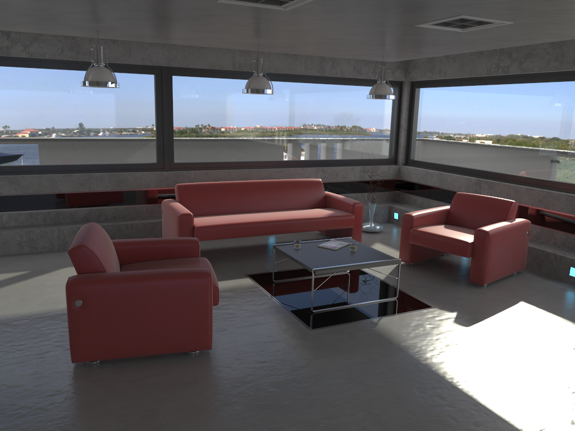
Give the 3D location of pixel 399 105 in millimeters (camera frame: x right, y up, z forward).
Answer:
(2013, 1973, 8950)

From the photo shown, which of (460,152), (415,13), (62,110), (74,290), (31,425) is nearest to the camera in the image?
(31,425)

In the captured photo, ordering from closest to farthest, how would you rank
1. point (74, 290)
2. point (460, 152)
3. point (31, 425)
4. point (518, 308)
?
1. point (31, 425)
2. point (74, 290)
3. point (518, 308)
4. point (460, 152)

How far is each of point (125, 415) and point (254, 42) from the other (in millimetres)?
4175

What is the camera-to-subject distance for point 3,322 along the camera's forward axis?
14.3 ft

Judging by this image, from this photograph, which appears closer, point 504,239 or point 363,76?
point 504,239

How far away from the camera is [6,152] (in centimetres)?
652

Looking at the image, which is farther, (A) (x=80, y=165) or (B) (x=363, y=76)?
(B) (x=363, y=76)

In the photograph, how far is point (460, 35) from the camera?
482cm

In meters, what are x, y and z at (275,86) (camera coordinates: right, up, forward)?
(-0.18, 2.05, 7.93)

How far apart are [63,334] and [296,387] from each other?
2068 millimetres

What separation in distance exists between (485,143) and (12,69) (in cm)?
665

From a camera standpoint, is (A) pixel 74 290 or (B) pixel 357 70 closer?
(A) pixel 74 290

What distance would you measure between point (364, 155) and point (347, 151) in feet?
1.20

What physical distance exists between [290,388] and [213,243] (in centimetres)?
393

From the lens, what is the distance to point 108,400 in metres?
3.24

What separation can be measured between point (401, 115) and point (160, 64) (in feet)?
14.2

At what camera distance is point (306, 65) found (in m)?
7.93

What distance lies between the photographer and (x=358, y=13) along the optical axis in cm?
387

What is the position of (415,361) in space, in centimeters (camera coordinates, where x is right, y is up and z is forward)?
(100, -114, 387)

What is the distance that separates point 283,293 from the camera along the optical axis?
5.26 m

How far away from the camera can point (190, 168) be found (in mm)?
7524

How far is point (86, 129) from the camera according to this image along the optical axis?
687cm
